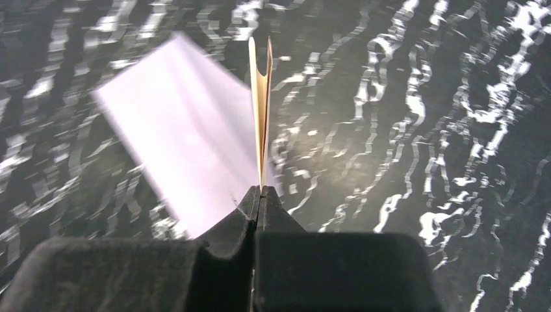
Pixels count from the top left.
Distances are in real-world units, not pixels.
Quick check: how far is pixel (43, 152) from pixel (290, 52)?
Answer: 31.7 cm
How far into the scene is pixel (470, 259), counting from the camera?
Answer: 32.5 cm
Under 20 cm from the camera, pixel (501, 30)? (Y/N)
Answer: N
What's the range from the camera to pixel (43, 152)?
Answer: 33.3 cm
Pixel (290, 52) is how far from the camera?
Answer: 32.3 cm
Quick one: depth of pixel (312, 58)?
Answer: 32.3 cm
pixel (514, 218) further than 18 cm from cam
(Y/N)
Answer: Y
